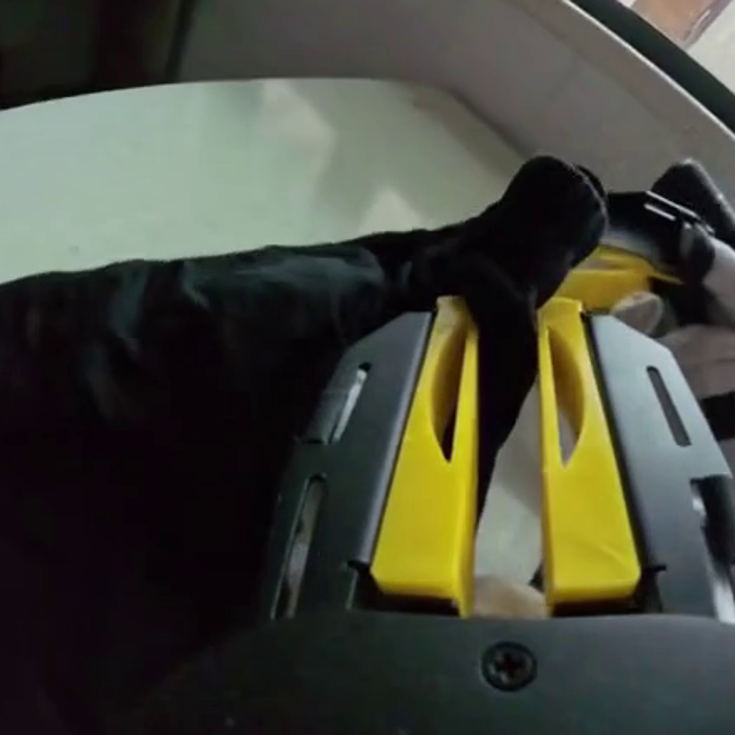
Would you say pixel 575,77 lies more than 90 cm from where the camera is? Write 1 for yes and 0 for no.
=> 0
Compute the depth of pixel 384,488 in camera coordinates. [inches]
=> Roughly 3.2 in.
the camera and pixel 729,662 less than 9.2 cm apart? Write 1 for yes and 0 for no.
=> 1
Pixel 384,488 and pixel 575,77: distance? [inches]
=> Approximately 24.8 in.
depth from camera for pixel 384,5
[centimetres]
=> I'd estimate 64.0 cm.
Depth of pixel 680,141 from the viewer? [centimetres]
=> It's 43.8 cm away.
